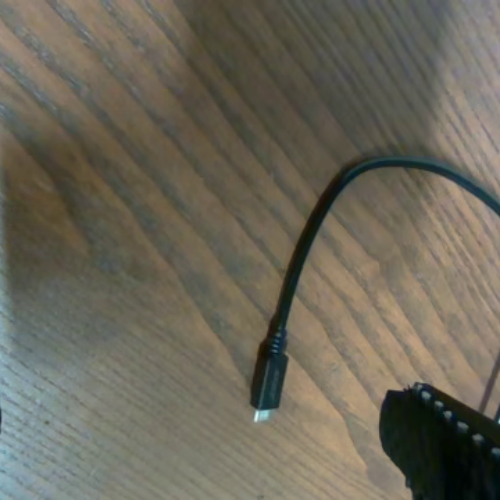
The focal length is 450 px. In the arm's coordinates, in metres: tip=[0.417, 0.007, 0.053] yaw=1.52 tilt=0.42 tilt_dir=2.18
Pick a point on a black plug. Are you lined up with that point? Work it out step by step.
Black plug: at (271, 361)
Going straight down, the gripper lands at: (129, 313)
Offset right in the picture ≈ 0.053 m
Offset up in the picture ≈ -0.024 m
Picture right, in the arm's axes = (cos(yaw), sin(yaw)) = (cos(1.52), sin(1.52)) = (0.051, 0.999)
Picture up, in the arm's axes = (-sin(yaw), cos(yaw)) = (-0.999, 0.051)
Move = offset right × picture right + offset up × picture up = 0.053 × (0.051, 0.999) + (-0.024) × (-0.999, 0.051) = (0.027, 0.052) m
Target = tip + move = (0.417, 0.007) + (0.027, 0.052) = (0.444, 0.059) m
Distance to move = √(0.027² + 0.052²) = 0.059 m
Lined up (within 0.02 m)? 0.059 ≥ 0.02, so no
